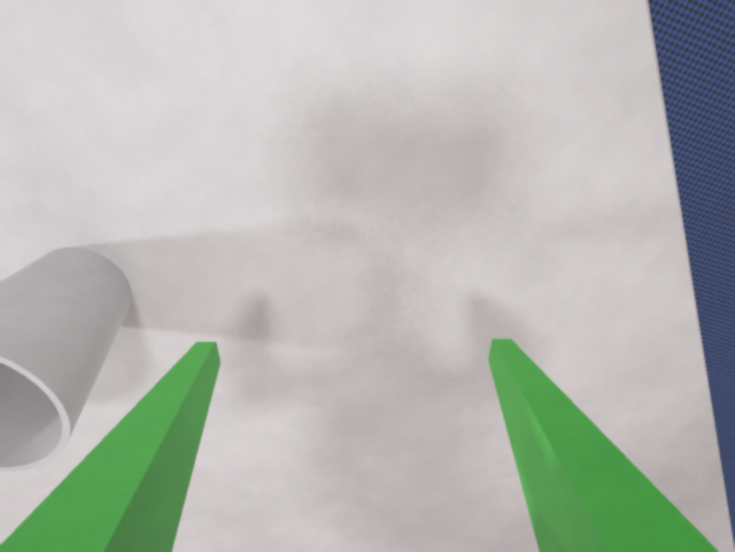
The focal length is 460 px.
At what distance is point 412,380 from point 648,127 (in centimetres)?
20.1

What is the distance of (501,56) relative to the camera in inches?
8.38

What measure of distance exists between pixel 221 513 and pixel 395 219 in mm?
300

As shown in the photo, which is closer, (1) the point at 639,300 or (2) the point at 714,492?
(1) the point at 639,300

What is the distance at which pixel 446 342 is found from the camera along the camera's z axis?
30.0cm

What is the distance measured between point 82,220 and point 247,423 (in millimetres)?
174

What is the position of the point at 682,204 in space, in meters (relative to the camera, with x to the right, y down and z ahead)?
(0.833, -0.190, 1.218)

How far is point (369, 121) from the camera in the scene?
0.740 feet

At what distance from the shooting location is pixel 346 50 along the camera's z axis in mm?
209

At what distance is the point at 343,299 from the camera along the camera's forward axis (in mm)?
279

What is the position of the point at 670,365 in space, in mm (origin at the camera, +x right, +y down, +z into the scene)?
(209, 61, 318)

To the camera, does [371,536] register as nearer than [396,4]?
No

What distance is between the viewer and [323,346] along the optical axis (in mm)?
298

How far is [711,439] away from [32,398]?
1.514 feet

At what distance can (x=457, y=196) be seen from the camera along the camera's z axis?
247 mm

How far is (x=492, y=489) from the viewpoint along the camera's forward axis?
1.257 ft

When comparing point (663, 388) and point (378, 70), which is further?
point (663, 388)
